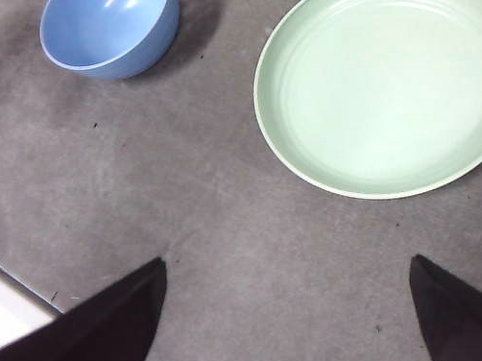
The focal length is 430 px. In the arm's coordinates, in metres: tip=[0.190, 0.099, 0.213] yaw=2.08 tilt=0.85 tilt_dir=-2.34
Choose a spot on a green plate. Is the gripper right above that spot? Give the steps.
Green plate: pixel (391, 81)
Going straight down, the gripper lands at: (377, 327)
Gap right in the picture ≈ 0.027 m
Gap up in the picture ≈ 0.185 m
Picture right, in the arm's axes = (cos(yaw), sin(yaw)) = (cos(2.08), sin(2.08)) = (-0.487, 0.873)
Picture up, in the arm's axes = (-sin(yaw), cos(yaw)) = (-0.873, -0.487)
Move = gap right × picture right + gap up × picture up = 0.027 × (-0.487, 0.873) + 0.185 × (-0.873, -0.487) = (-0.175, -0.067) m
Goal = tip + move = (0.190, 0.099) + (-0.175, -0.067) = (0.015, 0.032) m
Length of the move = √((-0.175)² + (-0.067)²) = 0.187 m
Lined up (within 0.02 m)? 0.187 ≥ 0.02, so no
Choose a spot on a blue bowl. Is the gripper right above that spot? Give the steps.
Blue bowl: pixel (110, 11)
Going straight down, the gripper lands at: (377, 327)
Gap right in the picture ≈ -0.241 m
Gap up in the picture ≈ 0.306 m
Picture right, in the arm's axes = (cos(yaw), sin(yaw)) = (cos(2.08), sin(2.08)) = (-0.487, 0.873)
Picture up, in the arm's axes = (-sin(yaw), cos(yaw)) = (-0.873, -0.487)
Move = gap right × picture right + gap up × picture up = -0.241 × (-0.487, 0.873) + 0.306 × (-0.873, -0.487) = (-0.150, -0.359) m
Goal = tip + move = (0.190, 0.099) + (-0.150, -0.359) = (0.040, -0.260) m
Length of the move = √((-0.150)² + (-0.359)²) = 0.389 m
Lined up (within 0.02 m)? 0.389 ≥ 0.02, so no
